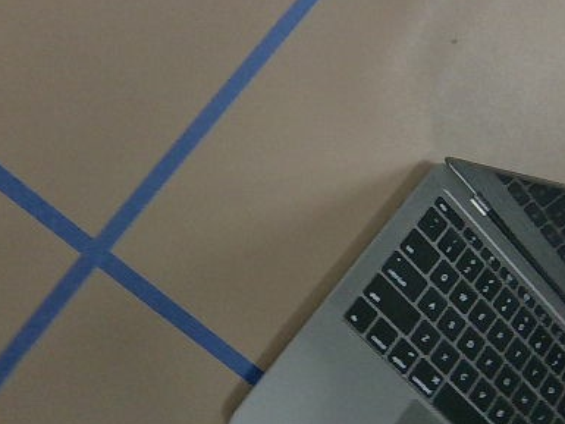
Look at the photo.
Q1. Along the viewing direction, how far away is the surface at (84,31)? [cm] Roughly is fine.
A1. 36 cm

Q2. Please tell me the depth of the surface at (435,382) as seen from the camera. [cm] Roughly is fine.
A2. 42 cm

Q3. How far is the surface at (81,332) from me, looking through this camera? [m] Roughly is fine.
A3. 0.36 m

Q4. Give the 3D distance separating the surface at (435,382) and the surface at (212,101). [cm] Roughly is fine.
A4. 22 cm

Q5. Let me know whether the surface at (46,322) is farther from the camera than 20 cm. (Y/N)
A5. Y

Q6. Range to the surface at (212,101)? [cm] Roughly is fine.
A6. 38 cm

